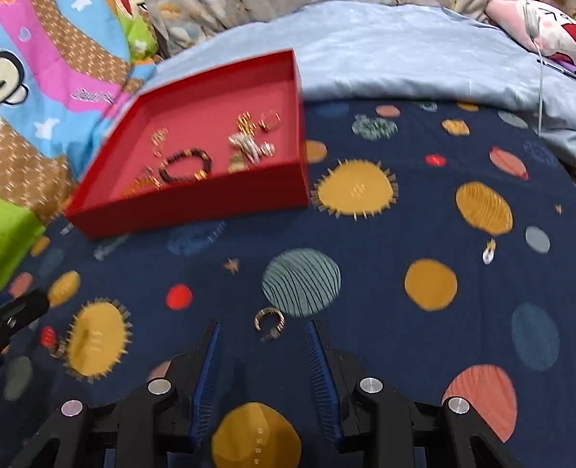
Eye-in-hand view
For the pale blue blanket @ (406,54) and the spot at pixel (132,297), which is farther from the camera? The pale blue blanket @ (406,54)
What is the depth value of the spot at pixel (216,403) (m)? 0.139 m
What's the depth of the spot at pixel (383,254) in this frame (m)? 0.188 m
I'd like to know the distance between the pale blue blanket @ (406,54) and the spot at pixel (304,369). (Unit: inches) 20.9 in
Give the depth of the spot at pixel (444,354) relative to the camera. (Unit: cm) 13.3 cm
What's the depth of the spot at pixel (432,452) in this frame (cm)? 6.0 cm
